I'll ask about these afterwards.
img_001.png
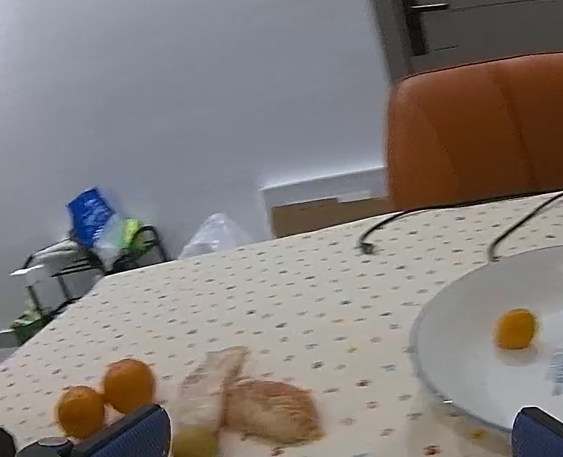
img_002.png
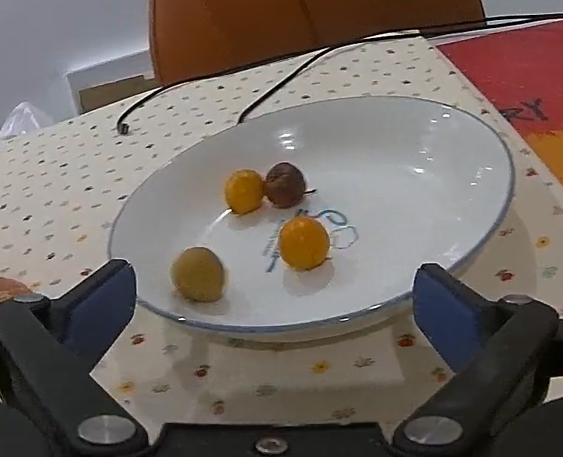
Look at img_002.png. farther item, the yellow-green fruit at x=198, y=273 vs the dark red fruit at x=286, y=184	dark red fruit
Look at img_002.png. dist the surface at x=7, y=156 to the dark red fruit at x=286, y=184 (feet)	1.3
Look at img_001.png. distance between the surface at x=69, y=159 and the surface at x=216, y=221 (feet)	2.6
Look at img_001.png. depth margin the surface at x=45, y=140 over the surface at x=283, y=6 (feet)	1.4
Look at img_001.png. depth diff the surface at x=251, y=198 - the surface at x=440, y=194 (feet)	4.3
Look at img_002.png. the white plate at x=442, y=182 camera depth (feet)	1.0
